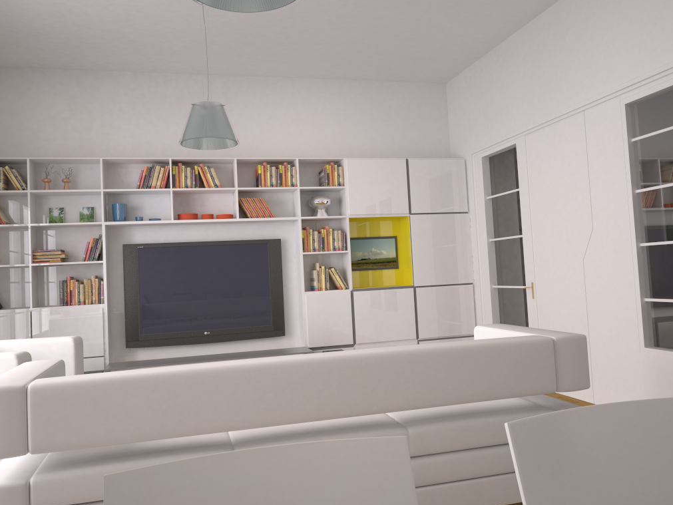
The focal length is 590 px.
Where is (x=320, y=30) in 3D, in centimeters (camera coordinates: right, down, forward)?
(-15, -210, 553)

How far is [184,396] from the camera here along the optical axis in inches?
91.8

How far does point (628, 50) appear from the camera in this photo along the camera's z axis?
4.41 m

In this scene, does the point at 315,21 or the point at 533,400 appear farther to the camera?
the point at 315,21

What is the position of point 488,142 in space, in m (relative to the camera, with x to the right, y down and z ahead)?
(1.66, -1.20, 6.43)

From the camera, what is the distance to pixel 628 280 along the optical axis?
14.9 feet

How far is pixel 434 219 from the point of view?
6.79m

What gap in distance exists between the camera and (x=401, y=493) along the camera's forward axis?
0.96 m

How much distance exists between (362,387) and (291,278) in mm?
4168

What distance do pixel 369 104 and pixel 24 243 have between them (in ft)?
13.4

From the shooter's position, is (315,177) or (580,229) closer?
(580,229)

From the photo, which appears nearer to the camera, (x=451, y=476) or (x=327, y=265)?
(x=451, y=476)

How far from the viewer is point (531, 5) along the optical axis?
17.2 ft

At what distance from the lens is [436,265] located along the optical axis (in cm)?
677

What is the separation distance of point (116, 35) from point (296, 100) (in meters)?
2.13

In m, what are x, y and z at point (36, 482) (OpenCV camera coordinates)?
(-1.11, 0.85, 2.19)

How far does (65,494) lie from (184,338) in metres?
4.07

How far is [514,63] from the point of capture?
19.3ft

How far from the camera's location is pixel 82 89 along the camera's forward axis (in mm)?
6235

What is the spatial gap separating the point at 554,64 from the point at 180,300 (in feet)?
14.2

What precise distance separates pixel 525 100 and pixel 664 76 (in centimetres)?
170

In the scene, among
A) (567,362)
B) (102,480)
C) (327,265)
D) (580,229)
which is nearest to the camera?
(102,480)

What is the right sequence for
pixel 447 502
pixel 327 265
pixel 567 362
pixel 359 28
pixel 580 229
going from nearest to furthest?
pixel 447 502
pixel 567 362
pixel 580 229
pixel 359 28
pixel 327 265
